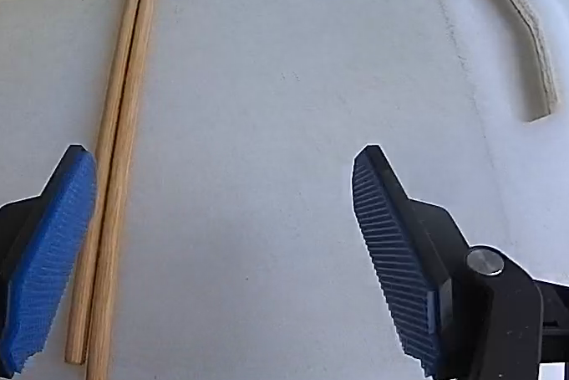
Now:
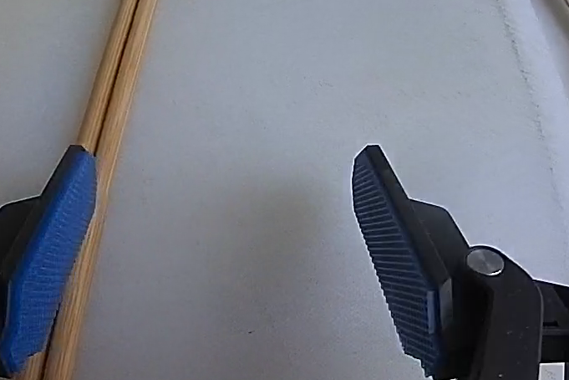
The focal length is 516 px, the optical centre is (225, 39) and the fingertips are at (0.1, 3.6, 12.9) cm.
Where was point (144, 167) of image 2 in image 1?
[155, 155]
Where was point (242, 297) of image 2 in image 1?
[246, 253]
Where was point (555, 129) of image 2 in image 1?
[489, 103]
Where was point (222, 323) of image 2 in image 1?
[230, 274]
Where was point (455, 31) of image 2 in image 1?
[404, 26]
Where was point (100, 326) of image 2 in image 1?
[130, 283]
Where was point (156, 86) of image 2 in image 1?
[158, 88]
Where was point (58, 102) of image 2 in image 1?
[76, 108]
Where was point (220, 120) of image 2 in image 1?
[215, 113]
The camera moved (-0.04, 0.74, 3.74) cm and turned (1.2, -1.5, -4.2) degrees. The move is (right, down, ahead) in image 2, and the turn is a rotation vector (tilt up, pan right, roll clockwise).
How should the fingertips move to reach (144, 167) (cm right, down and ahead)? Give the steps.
Same point in image 1: (155, 155)
Lens distortion: small
Without the rotation = (155, 155) rotated by (-1.2, 1.5, 4.2) degrees = (160, 161)
Disparity in x = 160 - 144 = 16 px
Pixels from centre = 160 - 225 = -65 px
Depth = (focal length × move right - pixels from centre × move ahead) / disparity = (516 × (-0.04) - (-65) × 3.74) / 16 = (-20.64 - (-243.1)) / 16 = 222.46 / 16 = 13.9 cm
Right of the camera ≈ -2.3 cm
Down from the camera ≈ 3.6 cm
Offset = (right, down, depth) - fingertips = (-2.3, 3.6, 13.9) - (0.1, 3.6, 12.9) = (-2.4, 0.0, 1.0) cm
Would the fingertips close on that exact spot? maybe
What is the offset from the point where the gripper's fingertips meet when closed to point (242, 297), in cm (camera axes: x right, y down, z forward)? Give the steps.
Same point in image 1: (246, 253)
Lens distortion: too large to triangulate
Depth ≈ 11.9 cm
Right of the camera ≈ 0.4 cm
Down from the camera ≈ 6.5 cm
Offset = (right, down, depth) - fingertips = (0.4, 6.5, 11.9) - (0.1, 3.6, 12.9) = (0.3, 2.9, -1.0) cm
Would the fingertips close on that exact spot? no
